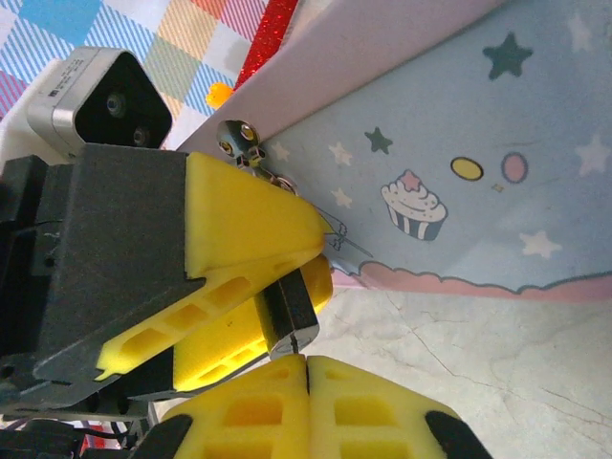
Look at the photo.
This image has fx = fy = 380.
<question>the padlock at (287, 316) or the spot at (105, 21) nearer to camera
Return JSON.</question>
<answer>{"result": "padlock at (287, 316)"}</answer>
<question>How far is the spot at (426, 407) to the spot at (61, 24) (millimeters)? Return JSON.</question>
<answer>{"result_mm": 749}</answer>
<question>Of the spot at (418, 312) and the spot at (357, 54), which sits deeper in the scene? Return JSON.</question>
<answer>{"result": "spot at (418, 312)"}</answer>
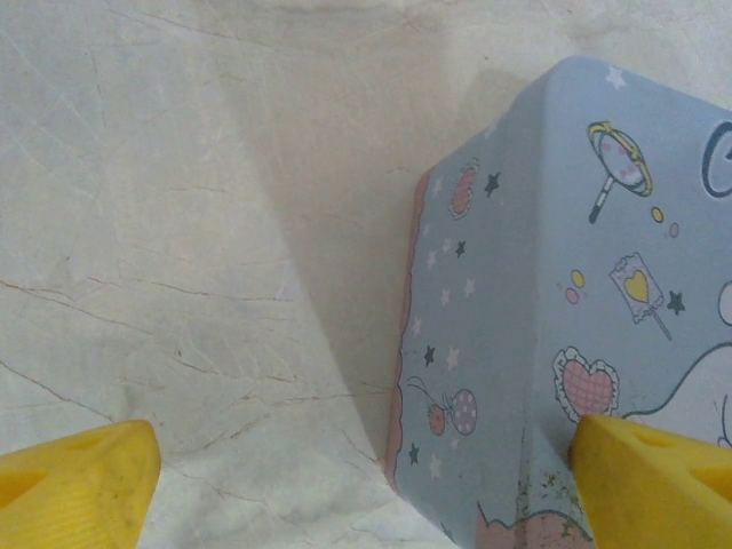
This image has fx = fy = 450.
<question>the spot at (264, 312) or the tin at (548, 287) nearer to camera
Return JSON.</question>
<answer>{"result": "tin at (548, 287)"}</answer>
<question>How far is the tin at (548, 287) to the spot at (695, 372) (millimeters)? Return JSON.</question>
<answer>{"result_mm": 45}</answer>
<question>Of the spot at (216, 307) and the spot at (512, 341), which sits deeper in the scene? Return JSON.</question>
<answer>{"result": "spot at (216, 307)"}</answer>
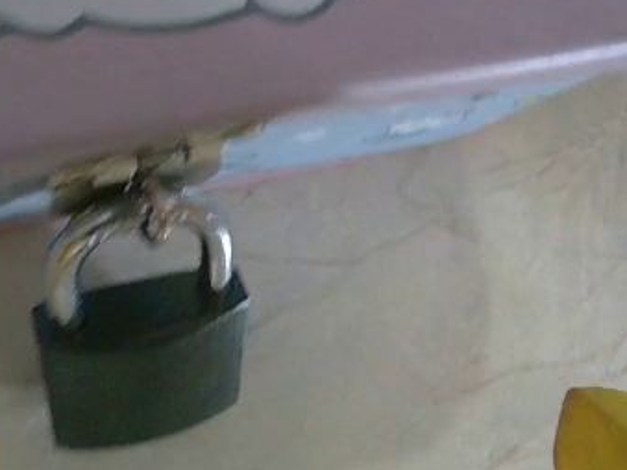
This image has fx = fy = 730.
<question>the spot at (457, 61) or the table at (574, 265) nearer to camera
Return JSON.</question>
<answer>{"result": "spot at (457, 61)"}</answer>
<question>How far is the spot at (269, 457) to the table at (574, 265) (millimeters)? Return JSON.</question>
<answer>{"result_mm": 78}</answer>
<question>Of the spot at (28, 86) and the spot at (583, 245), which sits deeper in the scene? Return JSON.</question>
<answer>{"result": "spot at (583, 245)"}</answer>
